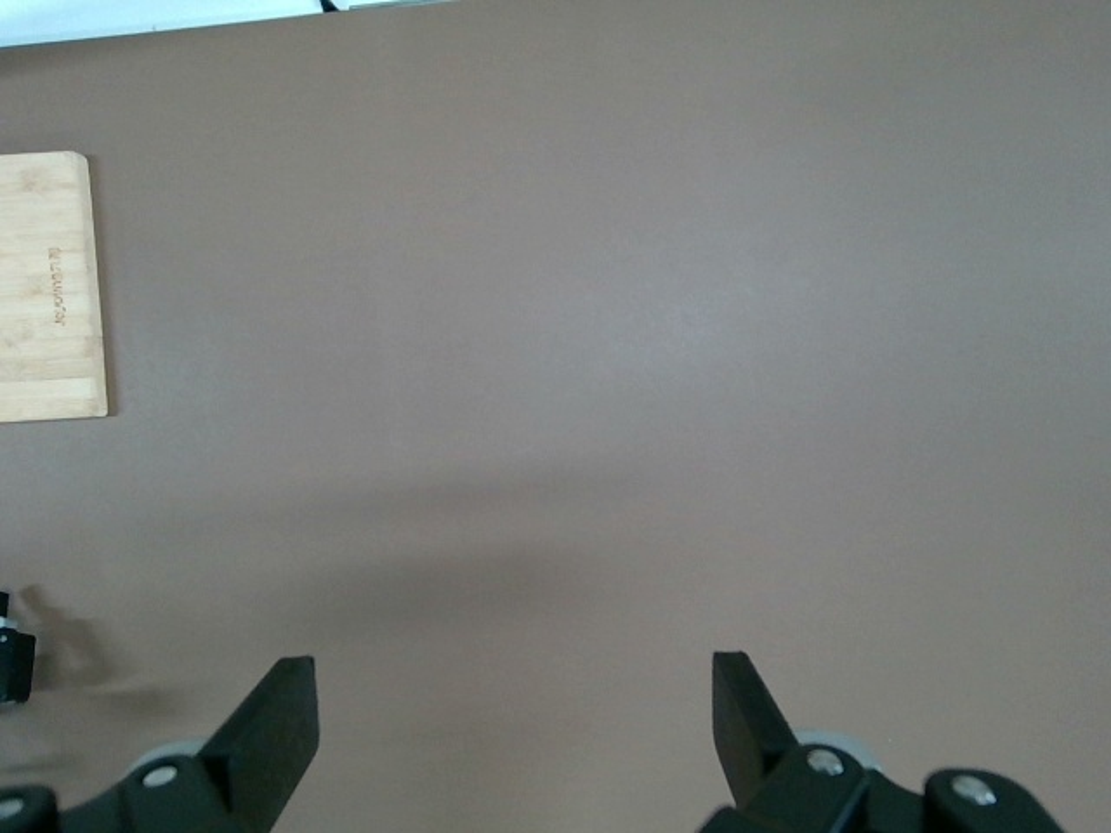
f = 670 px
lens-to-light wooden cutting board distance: 60.5 centimeters.
